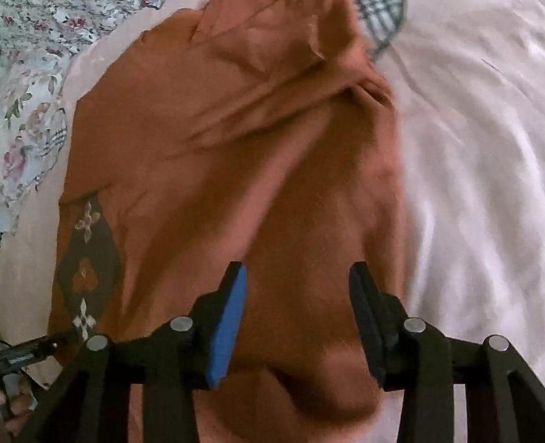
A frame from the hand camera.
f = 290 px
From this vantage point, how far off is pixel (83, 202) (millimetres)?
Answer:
Approx. 301 mm.
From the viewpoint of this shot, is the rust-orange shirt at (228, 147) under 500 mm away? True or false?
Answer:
True.
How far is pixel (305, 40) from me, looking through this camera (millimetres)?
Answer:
Approx. 231 mm.
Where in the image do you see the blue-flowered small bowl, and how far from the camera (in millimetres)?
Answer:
I don't see any blue-flowered small bowl in this image.
